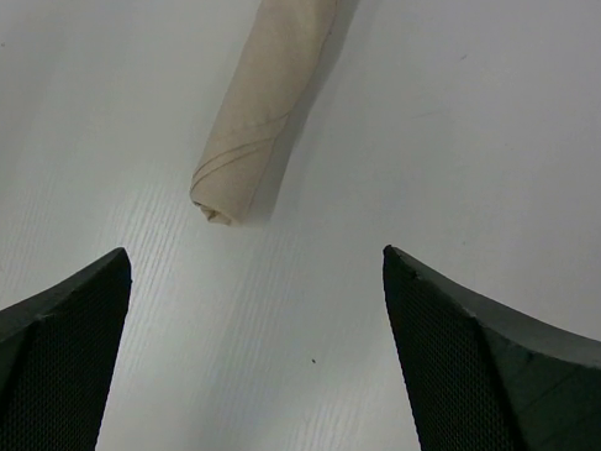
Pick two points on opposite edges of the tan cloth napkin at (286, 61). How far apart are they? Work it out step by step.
Actual size ≈ 5.5 cm
Opposite edges: (246, 42), (312, 73)
Size in the image = √((312 - 246)² + (73 - 42)²) = 73 px
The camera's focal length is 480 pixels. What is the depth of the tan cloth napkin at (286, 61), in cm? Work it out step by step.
Distance = focal length · actual size / size in the image = 480 · 5.5 / 73 = 36.2 cm
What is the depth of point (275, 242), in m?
0.369
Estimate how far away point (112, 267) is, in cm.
13.4
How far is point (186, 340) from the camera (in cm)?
37.1
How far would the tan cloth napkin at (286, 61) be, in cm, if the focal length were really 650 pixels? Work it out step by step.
Distance = focal length · actual size / size in the image = 650 · 5.5 / 73 = 49.0 cm
